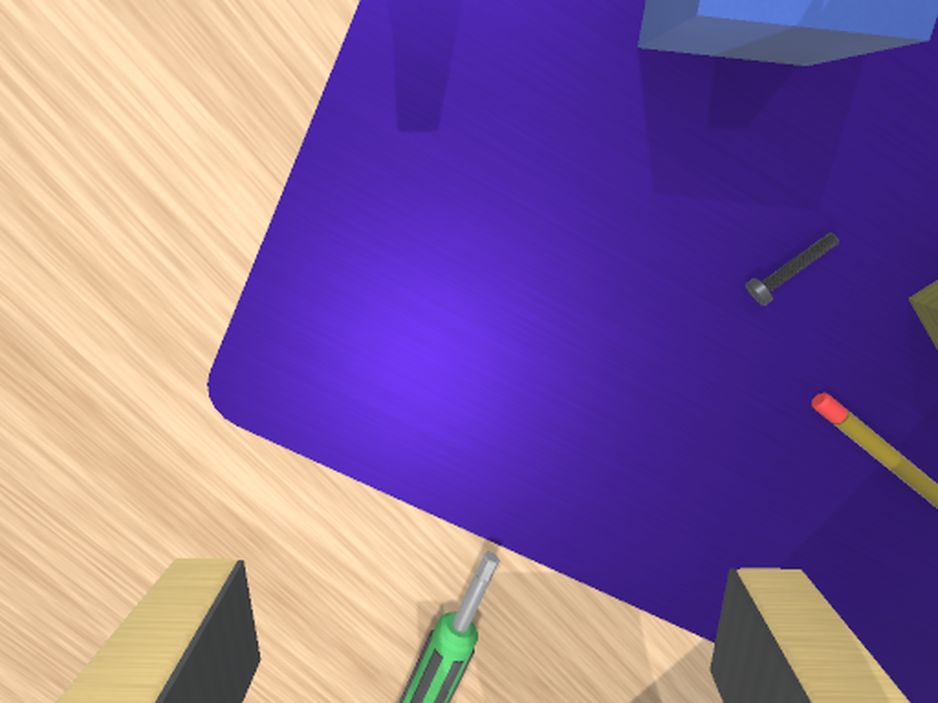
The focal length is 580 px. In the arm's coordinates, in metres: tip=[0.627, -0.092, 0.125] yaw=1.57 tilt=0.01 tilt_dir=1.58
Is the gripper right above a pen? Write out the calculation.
Pen: at (876, 447)
Going straight down, the gripper lands at: (482, 316)
Gap right in the picture ≈ 0.145 m
Gap up in the picture ≈ -0.047 m
Picture right, in the arm's axes = (cos(yaw), sin(yaw)) = (cos(1.57), sin(1.57)) = (0.001, 1.000)
Picture up, in the arm's axes = (-sin(yaw), cos(yaw)) = (-1.000, 0.001)
Move = gap right * picture right + gap up * picture up = 0.145 * (0.001, 1.000) + (-0.047) * (-1.000, 0.001) = (0.047, 0.145) m
Goal = tip + move = (0.627, -0.092) + (0.047, 0.145) = (0.674, 0.053) m
Distance to move = sqrt(0.047^2 + 0.145^2) = 0.152 m
Lined up (within 0.02 m)? 0.152 >= 0.02, so no
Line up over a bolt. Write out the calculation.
Bolt: at (790, 270)
Going straight down, the gripper lands at: (482, 316)
Gap right in the picture ≈ 0.101 m
Gap up in the picture ≈ 0.019 m
Picture right, in the arm's axes = (cos(yaw), sin(yaw)) = (cos(1.57), sin(1.57)) = (0.001, 1.000)
Picture up, in the arm's axes = (-sin(yaw), cos(yaw)) = (-1.000, 0.001)
Move = gap right * picture right + gap up * picture up = 0.101 * (0.001, 1.000) + 0.019 * (-1.000, 0.001) = (-0.019, 0.101) m
Goal = tip + move = (0.627, -0.092) + (-0.019, 0.101) = (0.608, 0.009) m
Distance to move = sqrt((-0.019)^2 + 0.101^2) = 0.103 m
Lined up before moving (within 0.02 m)? 0.103 >= 0.02, so no
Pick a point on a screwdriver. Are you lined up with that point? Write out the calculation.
Screwdriver: at (449, 645)
Going straight down, the gripper lands at: (482, 316)
Gap right in the picture ≈ -0.012 m
Gap up in the picture ≈ -0.136 m
Picture right, in the arm's axes = (cos(yaw), sin(yaw)) = (cos(1.57), sin(1.57)) = (0.001, 1.000)
Picture up, in the arm's axes = (-sin(yaw), cos(yaw)) = (-1.000, 0.001)
Move = gap right * picture right + gap up * picture up = -0.012 * (0.001, 1.000) + (-0.136) * (-1.000, 0.001) = (0.136, -0.012) m
Goal = tip + move = (0.627, -0.092) + (0.136, -0.012) = (0.763, -0.104) m
Distance to move = sqrt(0.136^2 + (-0.012)^2) = 0.137 m
Lined up (within 0.02 m)? 0.137 >= 0.02, so no
